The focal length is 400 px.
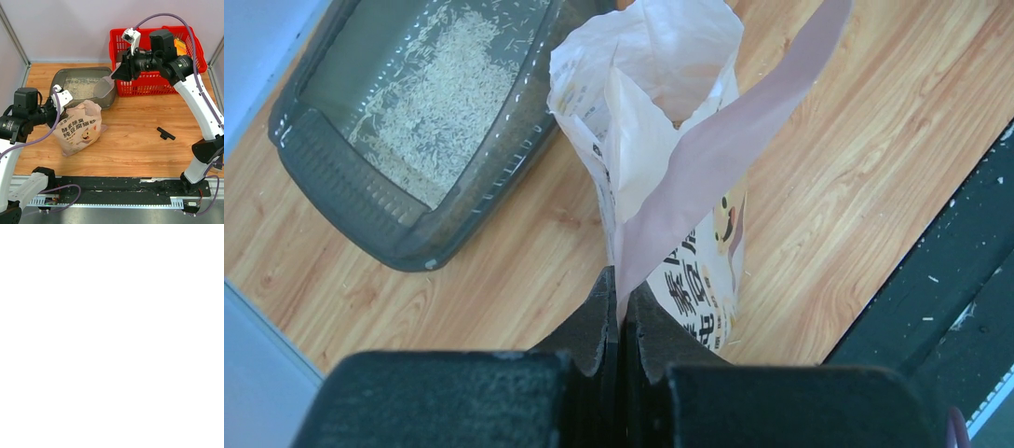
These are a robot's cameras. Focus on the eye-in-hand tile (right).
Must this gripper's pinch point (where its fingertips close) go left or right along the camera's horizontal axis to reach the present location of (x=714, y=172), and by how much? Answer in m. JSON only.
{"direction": "right", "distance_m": 0.030}

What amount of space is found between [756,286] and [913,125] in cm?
21.1

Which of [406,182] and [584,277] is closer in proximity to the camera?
[584,277]

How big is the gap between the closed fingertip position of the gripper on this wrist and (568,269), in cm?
28.5

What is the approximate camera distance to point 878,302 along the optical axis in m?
0.371

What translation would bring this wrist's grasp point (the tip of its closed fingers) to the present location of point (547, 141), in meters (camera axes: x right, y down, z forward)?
(-0.073, -0.099, 0.230)

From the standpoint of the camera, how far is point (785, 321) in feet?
1.268

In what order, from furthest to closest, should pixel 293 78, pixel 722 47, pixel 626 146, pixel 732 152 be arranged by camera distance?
pixel 293 78 > pixel 722 47 > pixel 626 146 > pixel 732 152

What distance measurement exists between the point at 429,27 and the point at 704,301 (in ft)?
1.509

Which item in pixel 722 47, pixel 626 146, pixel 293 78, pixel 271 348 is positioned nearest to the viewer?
pixel 626 146

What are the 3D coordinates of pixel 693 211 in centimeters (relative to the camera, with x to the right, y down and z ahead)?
(2.2, -0.6, 13.3)

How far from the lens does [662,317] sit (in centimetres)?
10.2

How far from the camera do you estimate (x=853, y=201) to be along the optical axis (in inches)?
15.03

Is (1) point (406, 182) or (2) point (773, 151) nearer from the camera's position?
(2) point (773, 151)

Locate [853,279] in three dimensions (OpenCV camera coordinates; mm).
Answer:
(214, 48, 378)

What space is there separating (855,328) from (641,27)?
0.332 metres

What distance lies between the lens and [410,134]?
1.526ft

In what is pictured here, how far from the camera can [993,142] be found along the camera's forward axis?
14.34 inches

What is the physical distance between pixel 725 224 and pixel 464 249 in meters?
0.298

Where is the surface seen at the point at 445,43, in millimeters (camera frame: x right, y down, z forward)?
(-209, -214, 464)

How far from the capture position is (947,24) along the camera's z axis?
37.6 centimetres

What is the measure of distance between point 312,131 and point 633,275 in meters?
0.440

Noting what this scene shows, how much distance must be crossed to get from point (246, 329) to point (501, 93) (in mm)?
438

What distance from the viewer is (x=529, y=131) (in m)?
0.357

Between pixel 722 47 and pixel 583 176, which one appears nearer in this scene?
pixel 722 47

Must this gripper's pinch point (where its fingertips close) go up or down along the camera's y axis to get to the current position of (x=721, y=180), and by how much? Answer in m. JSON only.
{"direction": "up", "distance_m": 0.033}

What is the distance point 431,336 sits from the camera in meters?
0.451
